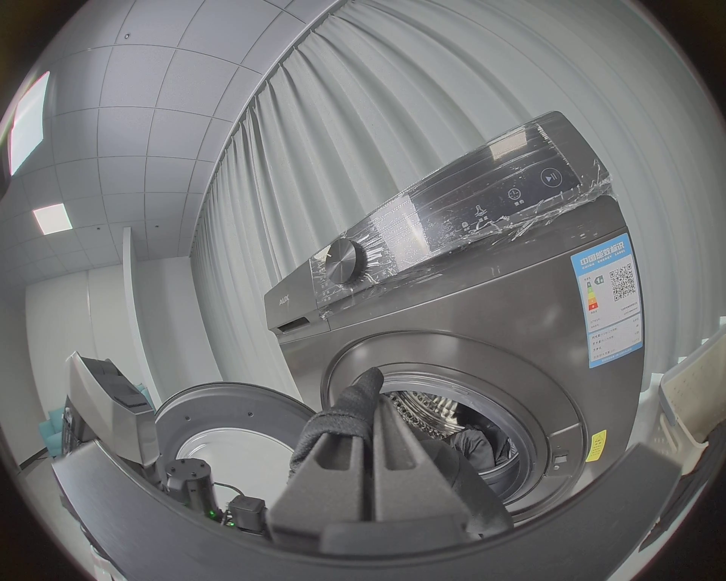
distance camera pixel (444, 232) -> approximately 6.9 inches
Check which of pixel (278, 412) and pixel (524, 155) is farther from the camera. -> pixel (278, 412)
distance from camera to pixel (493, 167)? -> approximately 5.6 inches
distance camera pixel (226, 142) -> approximately 63.2 inches
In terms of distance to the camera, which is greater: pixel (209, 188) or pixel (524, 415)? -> pixel (209, 188)
